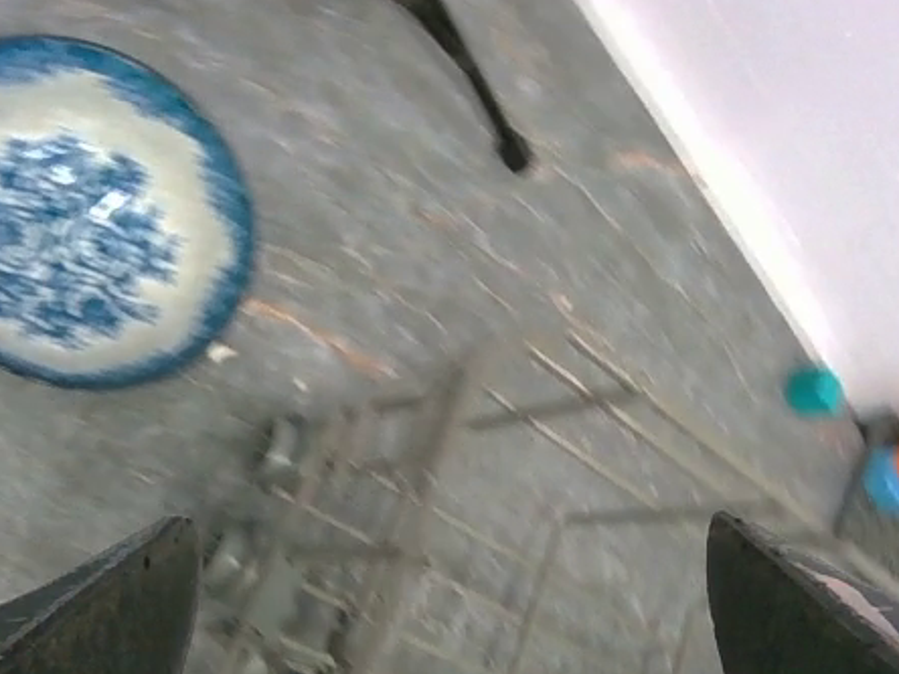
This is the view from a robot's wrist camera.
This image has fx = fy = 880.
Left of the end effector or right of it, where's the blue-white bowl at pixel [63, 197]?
Hmm, left.

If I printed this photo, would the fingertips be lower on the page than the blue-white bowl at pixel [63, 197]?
Yes.

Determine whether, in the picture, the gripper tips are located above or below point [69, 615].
The gripper tips appear above point [69, 615] in the picture.

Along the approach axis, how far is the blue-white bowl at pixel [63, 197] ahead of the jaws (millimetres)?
Roughly 194 millimetres ahead of the tips.

